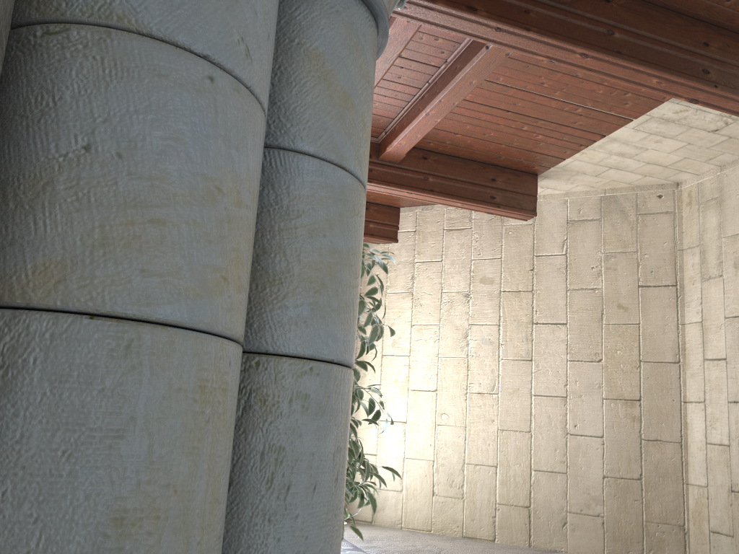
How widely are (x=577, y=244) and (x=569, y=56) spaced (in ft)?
9.89

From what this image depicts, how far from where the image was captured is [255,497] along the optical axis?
0.65m

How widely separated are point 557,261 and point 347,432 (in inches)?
225

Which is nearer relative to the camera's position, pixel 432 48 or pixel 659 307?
pixel 432 48

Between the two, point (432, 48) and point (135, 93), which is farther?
point (432, 48)

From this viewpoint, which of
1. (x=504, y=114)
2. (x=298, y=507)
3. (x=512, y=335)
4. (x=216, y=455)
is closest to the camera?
(x=216, y=455)

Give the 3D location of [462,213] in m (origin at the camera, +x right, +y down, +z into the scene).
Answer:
(0.97, -0.98, 6.66)

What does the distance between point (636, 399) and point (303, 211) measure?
554 centimetres

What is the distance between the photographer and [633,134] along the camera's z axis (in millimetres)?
4972

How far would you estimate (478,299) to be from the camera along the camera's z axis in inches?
252

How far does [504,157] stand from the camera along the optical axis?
218 inches

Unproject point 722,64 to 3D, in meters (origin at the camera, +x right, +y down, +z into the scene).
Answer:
(1.97, -1.35, 3.57)

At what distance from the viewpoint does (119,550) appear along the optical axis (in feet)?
1.51

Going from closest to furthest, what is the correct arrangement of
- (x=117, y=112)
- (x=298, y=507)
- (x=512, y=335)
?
1. (x=117, y=112)
2. (x=298, y=507)
3. (x=512, y=335)

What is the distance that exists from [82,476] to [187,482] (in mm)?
81

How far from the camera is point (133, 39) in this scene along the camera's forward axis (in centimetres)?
51

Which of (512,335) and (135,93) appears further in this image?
(512,335)

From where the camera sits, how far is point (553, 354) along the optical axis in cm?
599

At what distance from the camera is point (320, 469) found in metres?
0.70

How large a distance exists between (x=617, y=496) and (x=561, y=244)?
2.35 metres

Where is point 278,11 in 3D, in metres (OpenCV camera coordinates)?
(-0.11, -0.35, 0.75)

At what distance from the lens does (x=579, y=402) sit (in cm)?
581

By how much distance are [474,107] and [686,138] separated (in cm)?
172
